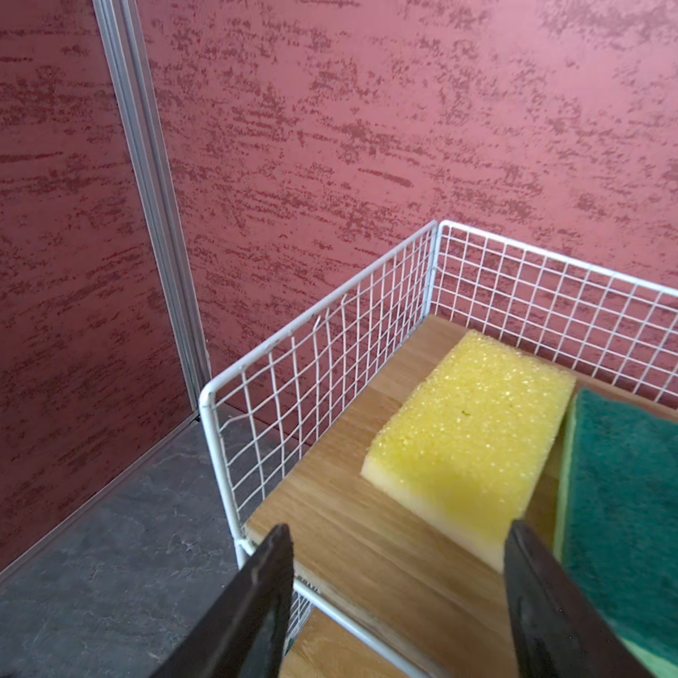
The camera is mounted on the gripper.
For the yellow sponge at (457,453) to end up at the dark green sponge at (653,540), does it shift right or left?

right

From this view, does the yellow sponge at (457,453) appear wider than 6.4 inches?

No.

